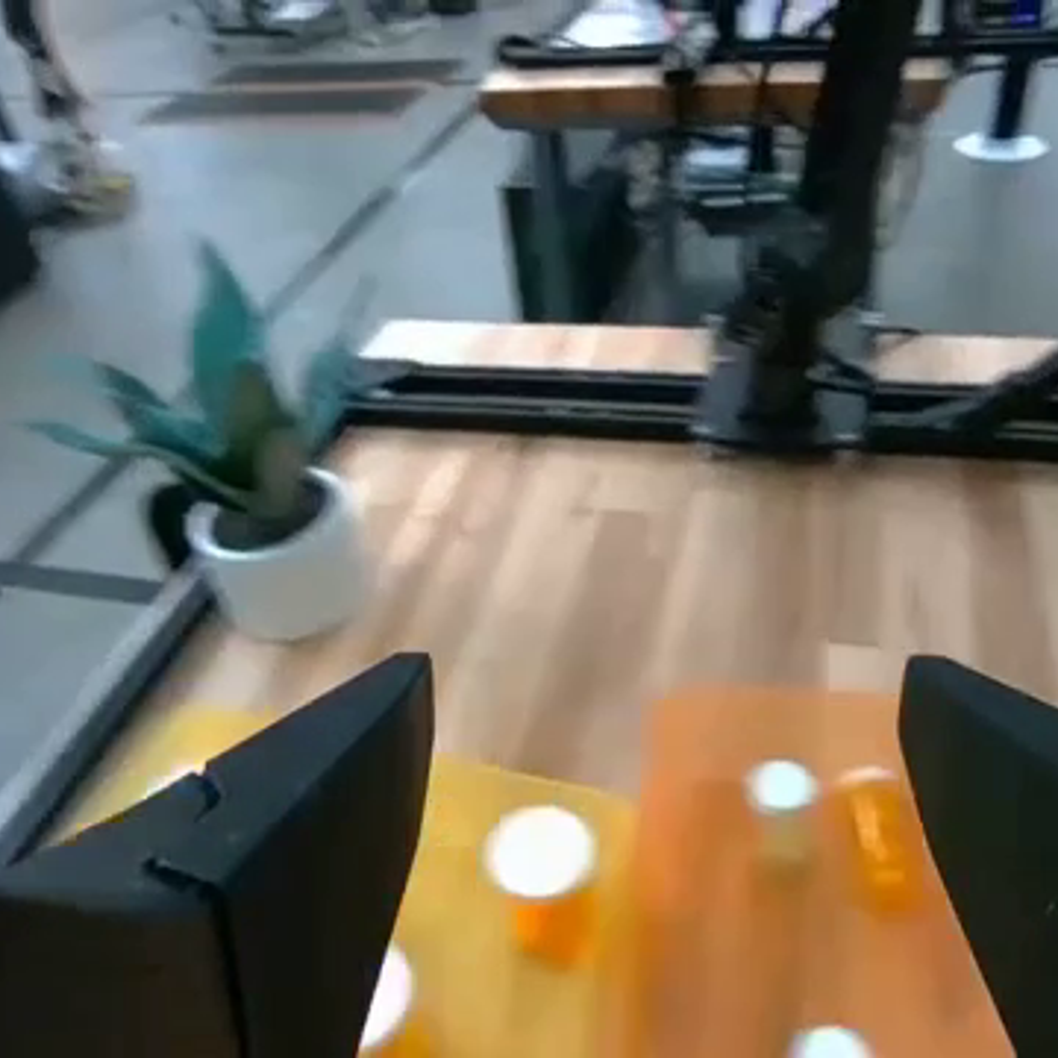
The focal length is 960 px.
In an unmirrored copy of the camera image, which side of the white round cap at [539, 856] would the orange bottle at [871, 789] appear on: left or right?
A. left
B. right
B. right
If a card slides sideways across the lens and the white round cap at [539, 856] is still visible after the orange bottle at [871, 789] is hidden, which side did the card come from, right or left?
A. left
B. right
B. right
